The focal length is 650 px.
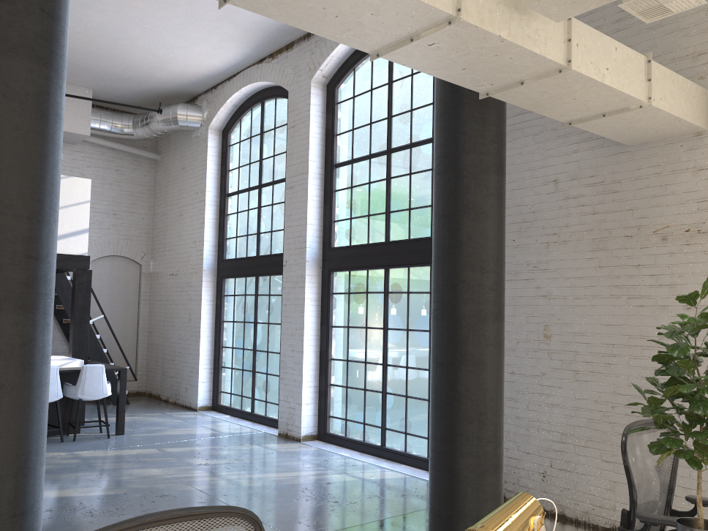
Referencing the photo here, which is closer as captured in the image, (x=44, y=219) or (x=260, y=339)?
(x=44, y=219)

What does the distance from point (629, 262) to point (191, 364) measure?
786cm

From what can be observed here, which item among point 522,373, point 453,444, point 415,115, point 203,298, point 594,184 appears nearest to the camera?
point 453,444

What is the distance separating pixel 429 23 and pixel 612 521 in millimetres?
4009

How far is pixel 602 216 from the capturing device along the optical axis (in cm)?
521

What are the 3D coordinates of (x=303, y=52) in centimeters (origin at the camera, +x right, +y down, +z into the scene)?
(-69, -290, 885)

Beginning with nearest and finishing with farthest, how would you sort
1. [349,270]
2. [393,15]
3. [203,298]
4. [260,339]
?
[393,15]
[349,270]
[260,339]
[203,298]

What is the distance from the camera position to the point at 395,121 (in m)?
7.75

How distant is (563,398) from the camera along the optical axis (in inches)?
211

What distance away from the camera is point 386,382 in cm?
756

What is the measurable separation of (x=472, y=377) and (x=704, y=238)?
6.35 ft

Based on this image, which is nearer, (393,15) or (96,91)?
(393,15)

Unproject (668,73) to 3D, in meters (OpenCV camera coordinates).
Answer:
(2.06, -1.26, 4.25)

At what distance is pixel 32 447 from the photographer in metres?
2.70

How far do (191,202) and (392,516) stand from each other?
24.6 feet

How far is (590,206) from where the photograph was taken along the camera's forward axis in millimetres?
5292

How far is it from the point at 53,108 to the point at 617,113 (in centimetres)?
334

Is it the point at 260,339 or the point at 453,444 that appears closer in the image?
the point at 453,444

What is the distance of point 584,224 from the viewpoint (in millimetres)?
5330

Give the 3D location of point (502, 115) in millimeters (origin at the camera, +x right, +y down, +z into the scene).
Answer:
(1071, -1075, 4665)

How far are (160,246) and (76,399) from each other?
14.1 ft

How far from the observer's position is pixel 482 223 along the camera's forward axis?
4.51 meters

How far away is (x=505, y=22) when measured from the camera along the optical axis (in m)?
3.19
